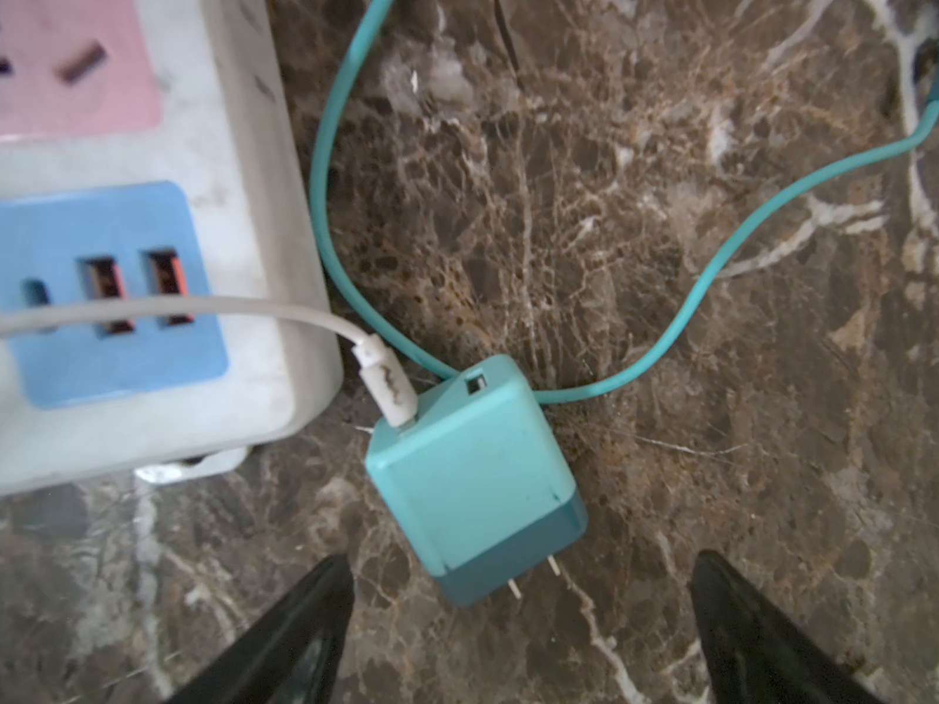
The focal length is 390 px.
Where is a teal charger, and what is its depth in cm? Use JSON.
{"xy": [472, 475], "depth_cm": 9.0}
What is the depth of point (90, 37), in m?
0.065
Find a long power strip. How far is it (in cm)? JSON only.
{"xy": [131, 177], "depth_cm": 6.9}
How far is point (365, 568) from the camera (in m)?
0.118
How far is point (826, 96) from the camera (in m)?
0.123
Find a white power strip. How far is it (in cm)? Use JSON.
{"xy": [218, 150], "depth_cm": 7.1}
